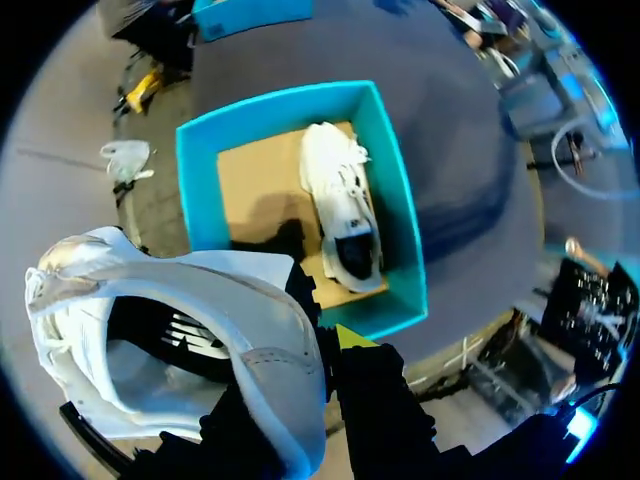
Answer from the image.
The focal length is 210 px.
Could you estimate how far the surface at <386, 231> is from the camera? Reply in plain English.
The z-distance from the camera to the surface at <386, 231> is 36.1 cm.
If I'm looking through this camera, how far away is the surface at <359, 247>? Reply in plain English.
The scene depth at the surface at <359, 247> is 35.3 cm.
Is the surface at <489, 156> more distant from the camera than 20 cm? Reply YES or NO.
YES
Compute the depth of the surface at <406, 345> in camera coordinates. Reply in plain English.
The surface at <406, 345> sits 43.8 cm from the camera.
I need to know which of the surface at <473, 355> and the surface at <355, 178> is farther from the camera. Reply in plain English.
Of the surface at <473, 355> and the surface at <355, 178>, the one with the larger depth is the surface at <473, 355>.
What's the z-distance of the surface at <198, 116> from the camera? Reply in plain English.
The estimated depth of the surface at <198, 116> from the camera is 35.3 cm.
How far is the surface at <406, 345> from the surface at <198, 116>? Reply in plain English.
The vector from the surface at <406, 345> to the surface at <198, 116> has a length of 72.1 cm.
